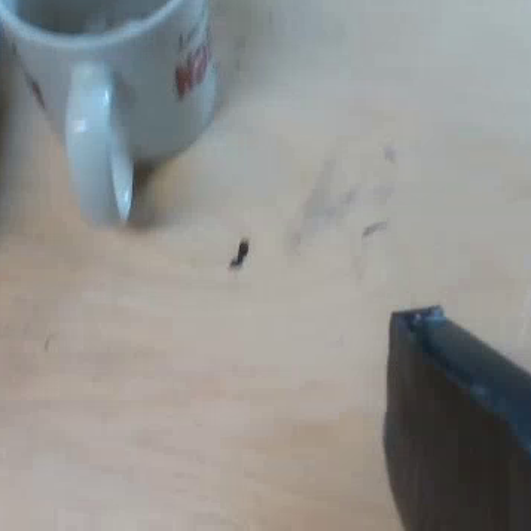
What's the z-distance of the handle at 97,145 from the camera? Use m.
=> Roughly 0.323m
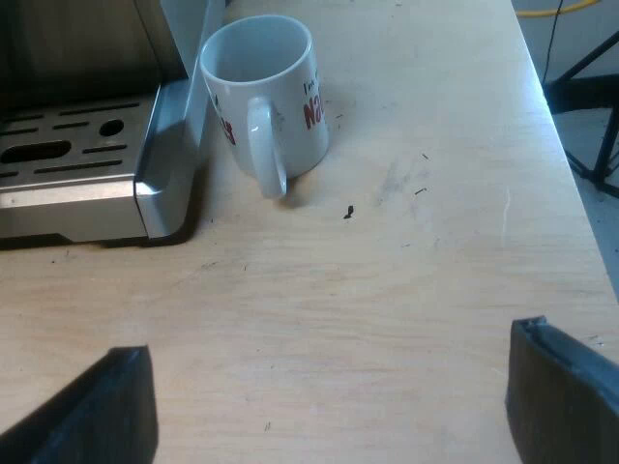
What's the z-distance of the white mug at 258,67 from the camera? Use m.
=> Roughly 0.463m
